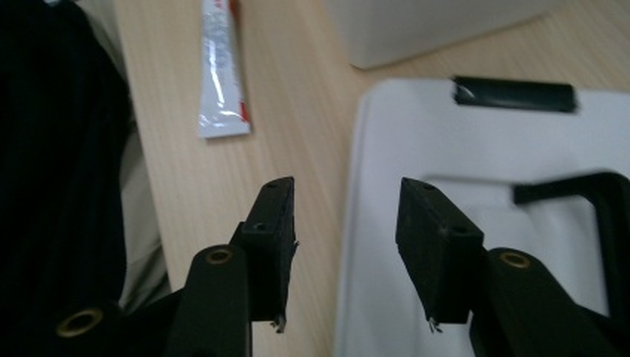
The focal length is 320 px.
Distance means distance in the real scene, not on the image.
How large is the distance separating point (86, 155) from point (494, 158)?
1.019ft

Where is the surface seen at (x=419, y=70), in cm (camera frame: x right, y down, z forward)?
(7.4, -7.6, 22.7)

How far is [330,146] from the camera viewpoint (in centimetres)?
21.5

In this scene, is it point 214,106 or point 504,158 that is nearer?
point 504,158

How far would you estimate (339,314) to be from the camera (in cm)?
18.2

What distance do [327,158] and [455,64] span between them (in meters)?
0.113

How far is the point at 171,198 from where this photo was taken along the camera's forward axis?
21.1cm

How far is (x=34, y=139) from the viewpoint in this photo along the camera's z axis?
254mm

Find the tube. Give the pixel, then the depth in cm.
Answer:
[222, 76], 21.9 cm

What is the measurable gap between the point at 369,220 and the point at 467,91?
0.095m

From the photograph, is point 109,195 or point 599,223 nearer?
point 599,223

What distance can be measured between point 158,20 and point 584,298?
0.331m

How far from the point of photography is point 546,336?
0.161ft

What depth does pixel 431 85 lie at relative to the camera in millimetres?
193

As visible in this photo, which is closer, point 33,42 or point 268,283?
point 268,283

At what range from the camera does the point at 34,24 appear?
12.15 inches

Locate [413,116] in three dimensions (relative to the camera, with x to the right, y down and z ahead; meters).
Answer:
(0.059, -0.036, 0.191)

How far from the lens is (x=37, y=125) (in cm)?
25.7
